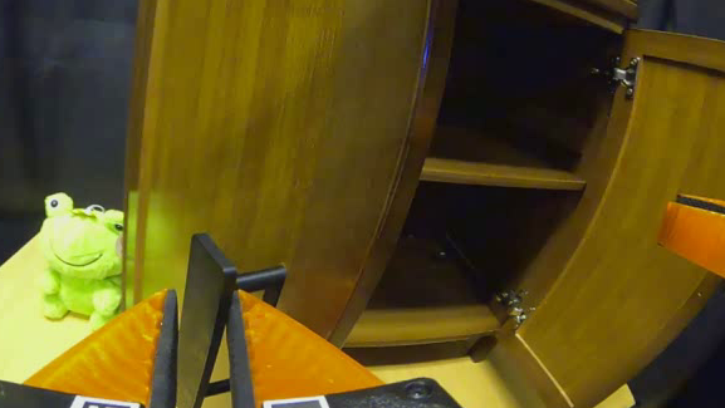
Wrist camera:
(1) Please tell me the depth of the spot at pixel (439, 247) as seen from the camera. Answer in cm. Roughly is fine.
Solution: 79 cm
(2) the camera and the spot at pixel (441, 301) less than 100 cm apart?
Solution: Yes
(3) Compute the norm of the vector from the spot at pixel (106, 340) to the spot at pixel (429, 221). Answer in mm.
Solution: 741 mm
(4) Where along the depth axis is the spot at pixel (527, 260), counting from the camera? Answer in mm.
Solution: 576 mm
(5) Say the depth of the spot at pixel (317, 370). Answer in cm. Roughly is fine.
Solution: 10 cm
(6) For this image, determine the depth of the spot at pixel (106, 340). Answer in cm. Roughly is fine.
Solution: 9 cm
